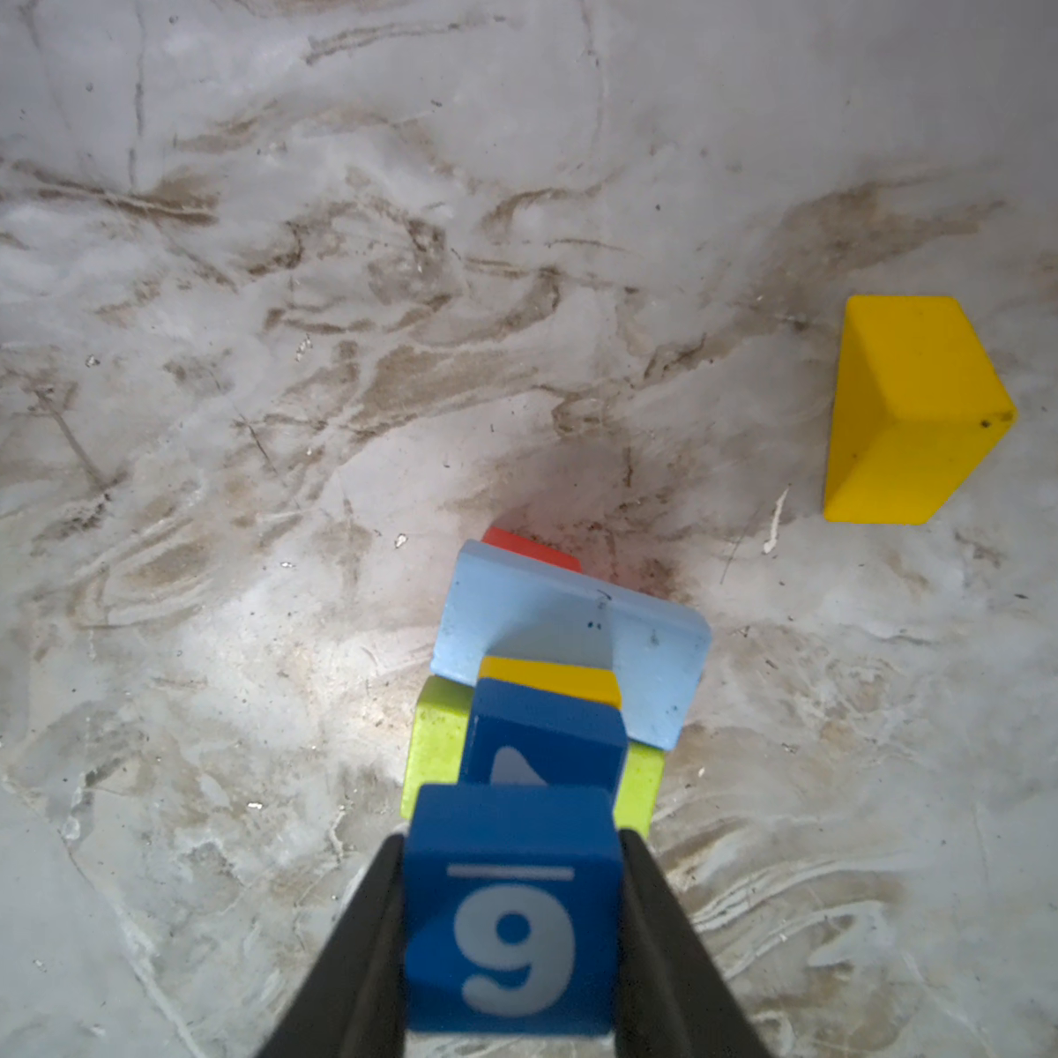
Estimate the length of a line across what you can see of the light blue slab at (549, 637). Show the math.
True size ≈ 6.0 cm
Edge pixels: (445, 603), (695, 685)
Size in the image = √((695 − 445)² + (685 − 603)²) = 263 px
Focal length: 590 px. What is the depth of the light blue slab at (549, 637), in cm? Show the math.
Distance from the camera = focal length × true size ÷ size in the image = 590 × 6.0 ÷ 263 = 13.5 cm
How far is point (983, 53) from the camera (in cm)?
15.0
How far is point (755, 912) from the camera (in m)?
0.194
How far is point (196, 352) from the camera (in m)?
0.174
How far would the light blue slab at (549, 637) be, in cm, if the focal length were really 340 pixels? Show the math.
Distance from the camera = focal length × true size ÷ size in the image = 340 × 6.0 ÷ 263 = 7.8 cm
